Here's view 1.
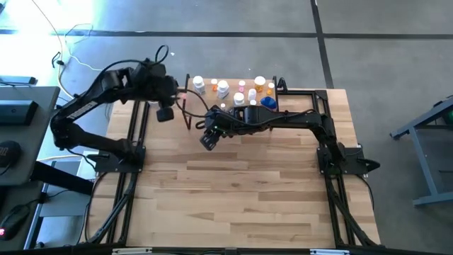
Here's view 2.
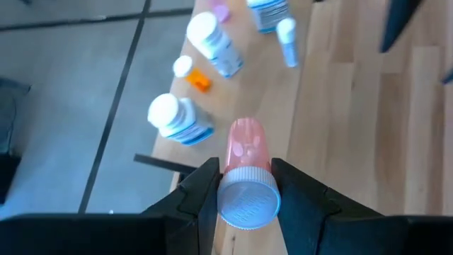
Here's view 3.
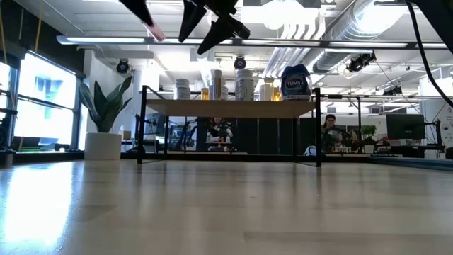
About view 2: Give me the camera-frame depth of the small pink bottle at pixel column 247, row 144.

Maybe 10.8cm.

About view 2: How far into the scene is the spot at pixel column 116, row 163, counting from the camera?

Maybe 165.2cm.

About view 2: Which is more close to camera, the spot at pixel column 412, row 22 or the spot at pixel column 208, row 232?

The closer one is the spot at pixel column 208, row 232.

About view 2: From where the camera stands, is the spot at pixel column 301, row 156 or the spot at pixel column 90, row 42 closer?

The spot at pixel column 301, row 156, by the look of it.

